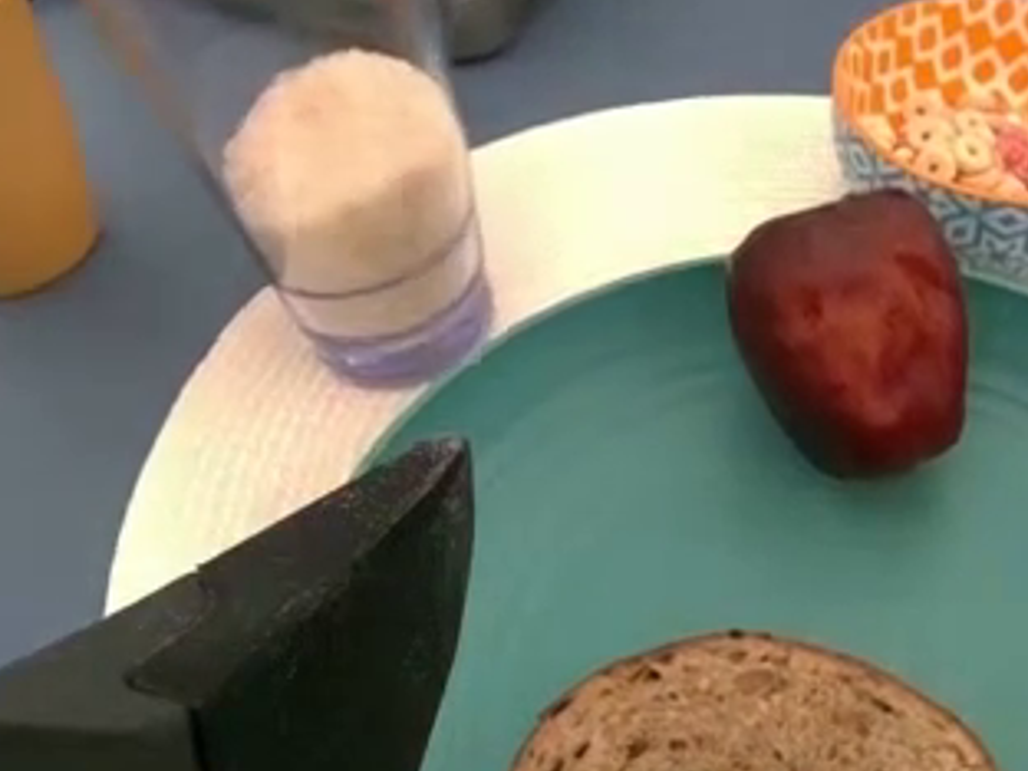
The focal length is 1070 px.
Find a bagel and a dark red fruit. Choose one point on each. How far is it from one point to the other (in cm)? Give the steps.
Bagel: at (762, 759), depth: about 22.8 cm
Dark red fruit: at (855, 327), depth: about 26.5 cm
Offset in the image plane: about 9.5 cm
Depth offset = 26.5 - 22.8 = 3.7 cm
Straight-line distance = sqrt(offset in the image plane^2 + depth offset^2) = sqrt(9.5^2 + 3.7^2) = 10.2 cm
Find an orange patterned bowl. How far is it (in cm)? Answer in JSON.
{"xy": [1016, 116], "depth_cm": 40.9}
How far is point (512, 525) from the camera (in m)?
0.293
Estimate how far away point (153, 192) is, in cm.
42.1
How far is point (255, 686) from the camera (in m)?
0.065
